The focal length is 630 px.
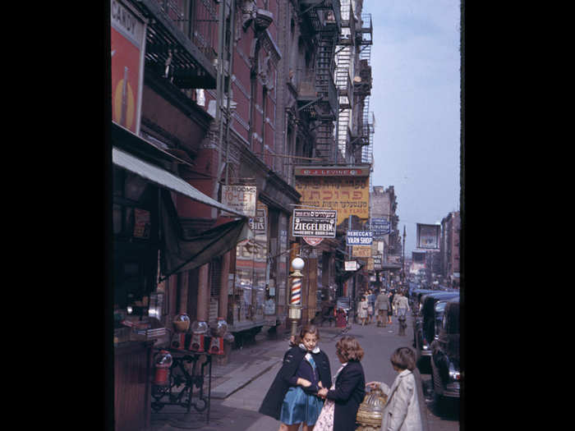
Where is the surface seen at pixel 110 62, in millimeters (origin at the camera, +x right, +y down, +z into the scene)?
(-2000, -1726, 7141)

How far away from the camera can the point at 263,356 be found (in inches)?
663

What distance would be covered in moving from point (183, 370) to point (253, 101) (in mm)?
11839

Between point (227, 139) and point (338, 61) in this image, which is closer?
point (227, 139)

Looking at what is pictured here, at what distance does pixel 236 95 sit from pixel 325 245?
16308mm

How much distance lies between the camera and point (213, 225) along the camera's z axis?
1362cm

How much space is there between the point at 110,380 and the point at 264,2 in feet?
54.0

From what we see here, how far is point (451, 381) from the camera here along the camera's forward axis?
10.1 metres

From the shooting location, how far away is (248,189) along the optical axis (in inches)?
552

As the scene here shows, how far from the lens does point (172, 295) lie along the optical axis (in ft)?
43.9

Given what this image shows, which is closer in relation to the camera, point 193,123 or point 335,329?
point 193,123

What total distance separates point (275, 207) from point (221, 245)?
39.7ft

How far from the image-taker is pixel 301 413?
6848mm

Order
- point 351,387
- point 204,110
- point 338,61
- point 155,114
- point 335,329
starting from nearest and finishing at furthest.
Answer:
point 351,387 → point 155,114 → point 204,110 → point 335,329 → point 338,61

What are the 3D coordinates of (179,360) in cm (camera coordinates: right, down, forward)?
(-165, 221, 962)

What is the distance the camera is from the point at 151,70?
10719 millimetres

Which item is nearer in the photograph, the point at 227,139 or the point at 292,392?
the point at 292,392

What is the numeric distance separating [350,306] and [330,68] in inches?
536

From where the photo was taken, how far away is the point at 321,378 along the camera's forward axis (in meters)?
6.91

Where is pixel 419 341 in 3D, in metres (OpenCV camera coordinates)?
(3.75, 3.59, 17.95)

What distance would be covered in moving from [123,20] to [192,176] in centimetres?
653

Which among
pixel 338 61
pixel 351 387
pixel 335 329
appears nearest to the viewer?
pixel 351 387

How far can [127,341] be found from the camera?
7.70 meters
